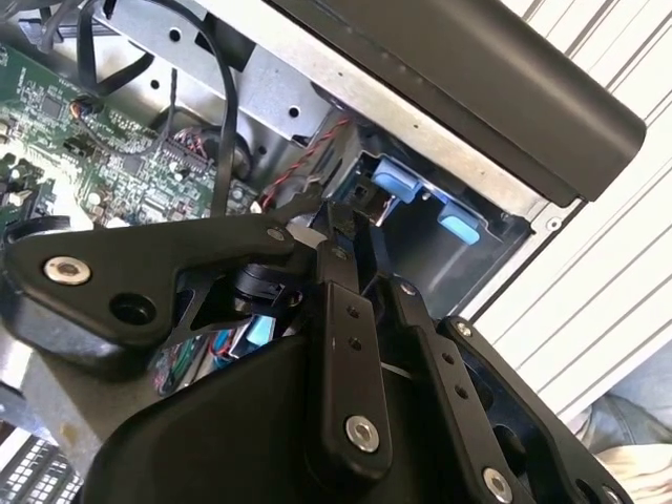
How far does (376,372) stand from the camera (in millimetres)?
79

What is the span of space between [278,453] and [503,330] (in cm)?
35.2

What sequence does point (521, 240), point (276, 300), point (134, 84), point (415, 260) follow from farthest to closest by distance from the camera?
point (134, 84)
point (415, 260)
point (521, 240)
point (276, 300)

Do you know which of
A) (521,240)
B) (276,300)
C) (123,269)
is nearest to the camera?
(123,269)

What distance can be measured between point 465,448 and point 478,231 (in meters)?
0.100

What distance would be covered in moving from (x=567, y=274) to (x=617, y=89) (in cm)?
14.6

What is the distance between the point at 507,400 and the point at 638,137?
0.322ft

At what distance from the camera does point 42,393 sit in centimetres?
6.4

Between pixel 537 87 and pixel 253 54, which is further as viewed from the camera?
pixel 253 54

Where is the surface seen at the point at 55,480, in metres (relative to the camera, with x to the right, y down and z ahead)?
(-0.228, 0.187, 0.335)

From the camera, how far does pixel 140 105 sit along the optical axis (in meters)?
0.280

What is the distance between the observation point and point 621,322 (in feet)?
1.210

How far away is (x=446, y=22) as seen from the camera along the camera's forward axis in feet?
0.385

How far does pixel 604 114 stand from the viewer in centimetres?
13.0

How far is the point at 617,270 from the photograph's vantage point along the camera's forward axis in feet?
1.130

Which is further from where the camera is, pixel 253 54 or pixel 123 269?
pixel 253 54

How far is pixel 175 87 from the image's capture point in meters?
0.251

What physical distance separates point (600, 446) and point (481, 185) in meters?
0.703

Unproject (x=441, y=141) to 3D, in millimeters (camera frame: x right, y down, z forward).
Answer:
(34, -35, 132)

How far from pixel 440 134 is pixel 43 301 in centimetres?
11.3

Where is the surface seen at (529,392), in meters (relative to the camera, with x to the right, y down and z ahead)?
(0.048, 0.035, 0.102)

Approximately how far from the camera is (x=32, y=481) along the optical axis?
0.327m
